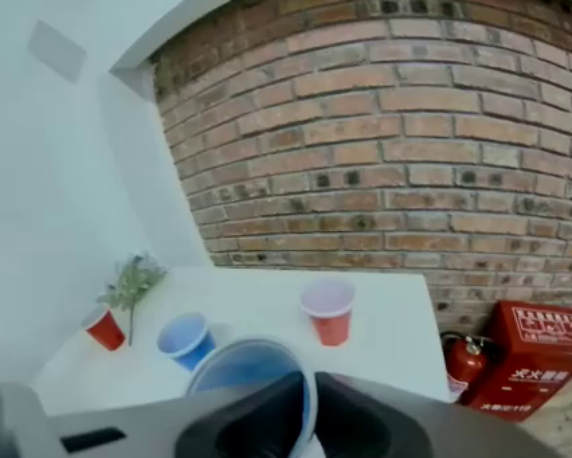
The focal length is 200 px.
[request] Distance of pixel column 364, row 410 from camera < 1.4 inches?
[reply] no
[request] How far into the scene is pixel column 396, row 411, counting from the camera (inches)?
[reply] 1.8
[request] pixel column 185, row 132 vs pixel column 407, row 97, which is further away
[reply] pixel column 185, row 132
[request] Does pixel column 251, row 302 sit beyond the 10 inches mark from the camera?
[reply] yes
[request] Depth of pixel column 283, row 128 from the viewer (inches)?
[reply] 20.7
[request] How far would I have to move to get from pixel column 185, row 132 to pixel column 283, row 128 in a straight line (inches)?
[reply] 13.5
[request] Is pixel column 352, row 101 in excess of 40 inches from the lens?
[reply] no
